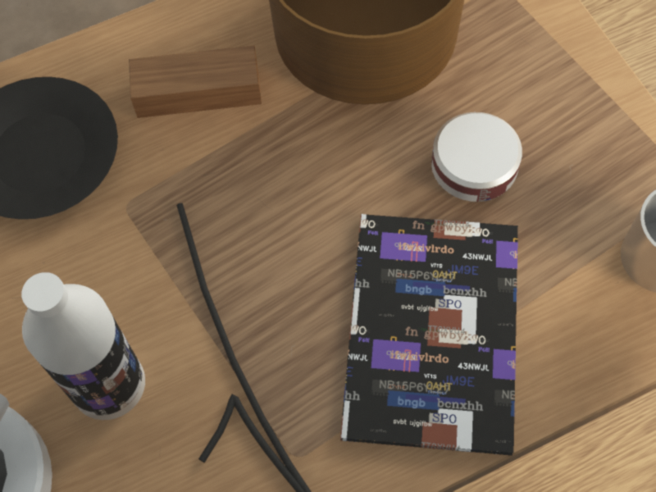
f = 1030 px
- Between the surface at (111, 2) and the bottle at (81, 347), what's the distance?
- About 76.1 centimeters.
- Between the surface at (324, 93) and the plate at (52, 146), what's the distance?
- About 27.9 centimeters.
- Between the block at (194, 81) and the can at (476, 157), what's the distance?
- About 28.7 centimeters.
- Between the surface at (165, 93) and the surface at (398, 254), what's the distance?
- About 28.1 centimeters.
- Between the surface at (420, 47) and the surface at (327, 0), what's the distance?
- About 16.7 centimeters.
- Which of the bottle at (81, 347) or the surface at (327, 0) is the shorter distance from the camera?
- The bottle at (81, 347).
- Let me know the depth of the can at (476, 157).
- About 98.1 centimeters.
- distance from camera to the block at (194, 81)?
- About 102.2 centimeters.
